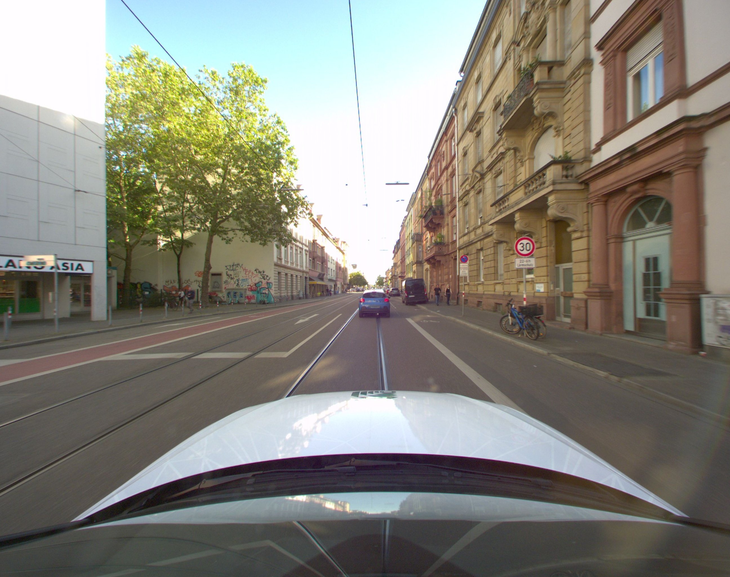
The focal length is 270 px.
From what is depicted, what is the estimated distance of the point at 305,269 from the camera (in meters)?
43.2

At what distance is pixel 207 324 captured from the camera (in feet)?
44.1

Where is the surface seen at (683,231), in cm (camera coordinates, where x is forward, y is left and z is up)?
(581, -666, 117)

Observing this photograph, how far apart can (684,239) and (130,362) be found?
1227cm

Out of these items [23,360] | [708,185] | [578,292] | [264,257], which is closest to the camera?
[708,185]

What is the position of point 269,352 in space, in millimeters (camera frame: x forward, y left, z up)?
(6676, 2459, -1577)

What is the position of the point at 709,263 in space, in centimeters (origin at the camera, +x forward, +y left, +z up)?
(562, -698, 49)

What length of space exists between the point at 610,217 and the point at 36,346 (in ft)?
60.0

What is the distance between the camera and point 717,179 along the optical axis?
17.9 ft

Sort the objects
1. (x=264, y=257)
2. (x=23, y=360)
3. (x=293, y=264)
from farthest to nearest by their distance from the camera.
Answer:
(x=293, y=264)
(x=264, y=257)
(x=23, y=360)

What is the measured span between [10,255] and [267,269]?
18.3 m

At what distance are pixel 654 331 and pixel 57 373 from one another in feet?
44.1

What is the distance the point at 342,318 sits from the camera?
45.9 feet

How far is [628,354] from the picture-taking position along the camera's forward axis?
5.70 m

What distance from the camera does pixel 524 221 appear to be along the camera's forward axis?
10854 millimetres

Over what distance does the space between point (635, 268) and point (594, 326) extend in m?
1.87

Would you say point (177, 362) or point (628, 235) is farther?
point (628, 235)

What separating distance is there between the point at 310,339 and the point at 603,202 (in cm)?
954

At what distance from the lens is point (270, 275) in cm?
2968

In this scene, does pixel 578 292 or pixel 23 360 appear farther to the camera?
pixel 578 292

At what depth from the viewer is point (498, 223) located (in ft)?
42.6

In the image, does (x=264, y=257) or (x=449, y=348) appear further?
(x=264, y=257)

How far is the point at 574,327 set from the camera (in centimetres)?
905
